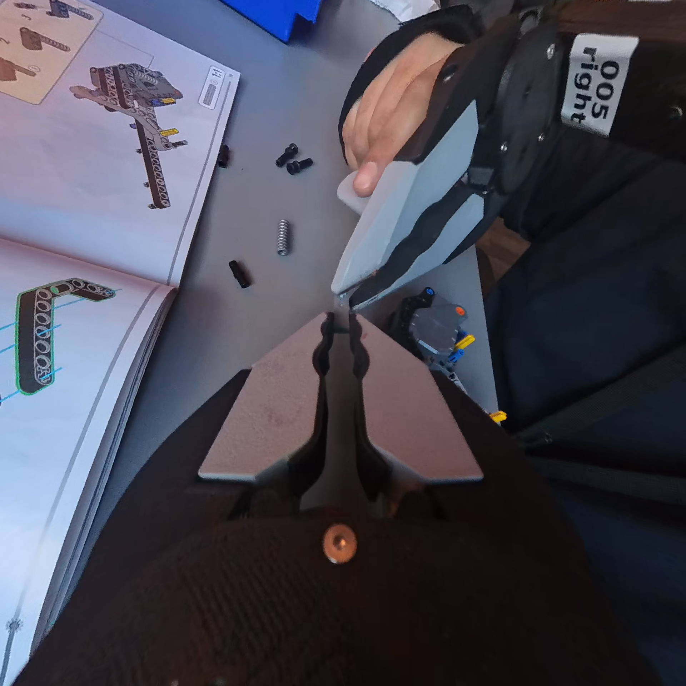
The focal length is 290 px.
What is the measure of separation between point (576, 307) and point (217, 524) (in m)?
0.282

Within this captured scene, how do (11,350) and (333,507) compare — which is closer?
(11,350)

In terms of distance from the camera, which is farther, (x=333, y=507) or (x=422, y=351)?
(x=422, y=351)

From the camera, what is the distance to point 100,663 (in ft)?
0.125

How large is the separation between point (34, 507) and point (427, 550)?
115 mm

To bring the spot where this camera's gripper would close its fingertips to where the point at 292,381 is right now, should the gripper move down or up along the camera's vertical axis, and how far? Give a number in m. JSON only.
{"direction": "down", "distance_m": 0.027}

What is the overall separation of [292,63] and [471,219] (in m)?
0.243

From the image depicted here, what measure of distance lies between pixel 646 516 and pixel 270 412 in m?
0.241

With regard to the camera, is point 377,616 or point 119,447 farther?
point 119,447

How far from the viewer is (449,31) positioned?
0.487 feet

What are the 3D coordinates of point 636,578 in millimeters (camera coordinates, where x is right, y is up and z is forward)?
(173, -139, 170)

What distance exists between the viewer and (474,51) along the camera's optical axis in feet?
0.380

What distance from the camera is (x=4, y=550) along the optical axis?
0.274 feet

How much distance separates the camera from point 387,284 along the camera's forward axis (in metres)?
0.148

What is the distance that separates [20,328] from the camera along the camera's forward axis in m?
0.095

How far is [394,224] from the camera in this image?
131mm

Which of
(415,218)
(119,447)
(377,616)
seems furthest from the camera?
(415,218)

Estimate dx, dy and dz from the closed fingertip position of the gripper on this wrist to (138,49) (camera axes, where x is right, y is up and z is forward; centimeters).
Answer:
(-13.6, 18.1, 3.9)

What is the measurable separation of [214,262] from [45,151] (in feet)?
0.299

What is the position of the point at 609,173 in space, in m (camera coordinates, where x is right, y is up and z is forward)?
(0.237, 0.151, 0.256)

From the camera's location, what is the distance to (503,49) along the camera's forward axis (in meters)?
0.123

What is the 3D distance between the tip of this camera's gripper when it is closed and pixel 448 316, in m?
0.075

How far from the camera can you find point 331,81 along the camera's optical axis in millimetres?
283

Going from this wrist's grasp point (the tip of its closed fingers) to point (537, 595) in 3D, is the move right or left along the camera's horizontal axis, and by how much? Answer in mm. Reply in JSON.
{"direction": "right", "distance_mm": 30}

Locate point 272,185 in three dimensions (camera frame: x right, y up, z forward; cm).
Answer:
(-4.9, 11.0, 20.2)

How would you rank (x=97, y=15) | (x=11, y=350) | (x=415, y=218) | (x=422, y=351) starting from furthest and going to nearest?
1. (x=97, y=15)
2. (x=422, y=351)
3. (x=415, y=218)
4. (x=11, y=350)

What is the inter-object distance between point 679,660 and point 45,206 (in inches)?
15.44
